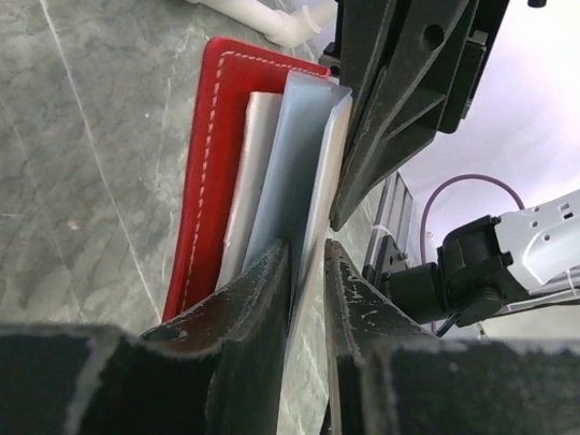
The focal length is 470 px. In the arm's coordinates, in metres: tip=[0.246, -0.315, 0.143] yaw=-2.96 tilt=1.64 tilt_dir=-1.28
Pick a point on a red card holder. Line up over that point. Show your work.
Red card holder: pixel (218, 125)
Going straight down, the gripper lands at: (62, 350)
Error right in the image ≈ -0.050 m (as if seen from straight overhead; perspective puts the point's pixel right of the landing spot)
Error up in the image ≈ 0.004 m
Image right, in the arm's axes = (cos(yaw), sin(yaw)) = (cos(-2.96), sin(-2.96)) = (-0.984, -0.181)
Image up, in the arm's axes = (-sin(yaw), cos(yaw)) = (0.181, -0.984)
Move = error right × image right + error up × image up = -0.050 × (-0.984, -0.181) + 0.004 × (0.181, -0.984) = (0.050, 0.005) m
Target = tip + move = (0.246, -0.315) + (0.050, 0.005) = (0.296, -0.310) m
Length of the move = √(0.050² + 0.005²) = 0.050 m
Already lined up (within 0.02 m)? 0.050 ≥ 0.02, so no
